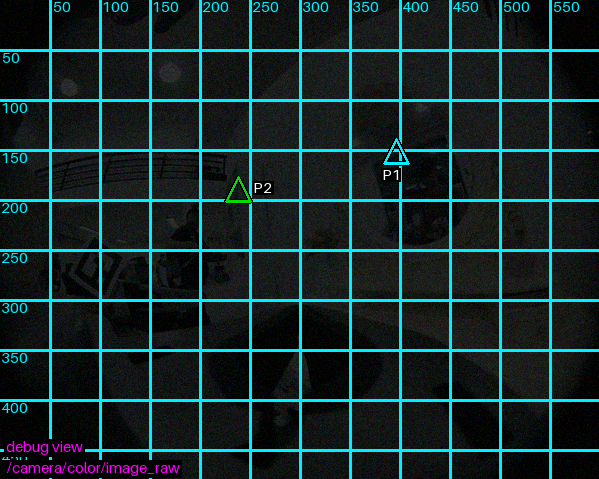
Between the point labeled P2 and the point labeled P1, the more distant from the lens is the point labeled P2.
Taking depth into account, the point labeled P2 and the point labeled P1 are 1.139 m apart.
